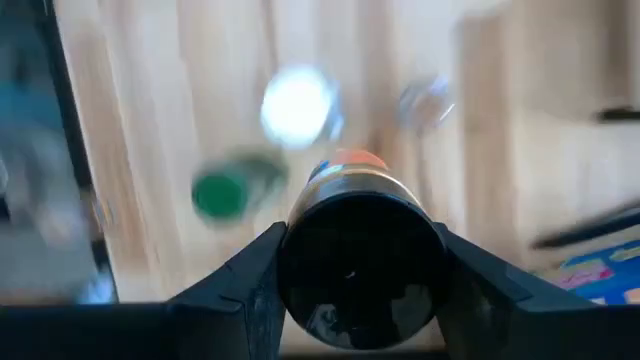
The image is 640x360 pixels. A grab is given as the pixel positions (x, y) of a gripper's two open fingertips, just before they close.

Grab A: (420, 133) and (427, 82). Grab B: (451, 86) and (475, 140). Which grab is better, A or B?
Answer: A

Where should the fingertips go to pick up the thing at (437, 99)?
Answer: [[407, 82], [431, 135]]

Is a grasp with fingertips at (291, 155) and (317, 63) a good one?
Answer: Yes

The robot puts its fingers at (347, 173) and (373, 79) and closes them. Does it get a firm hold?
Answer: No

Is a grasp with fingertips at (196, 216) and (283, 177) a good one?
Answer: Yes

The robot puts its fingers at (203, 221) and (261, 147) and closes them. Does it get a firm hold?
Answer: Yes

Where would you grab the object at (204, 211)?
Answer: [[218, 154], [252, 226]]

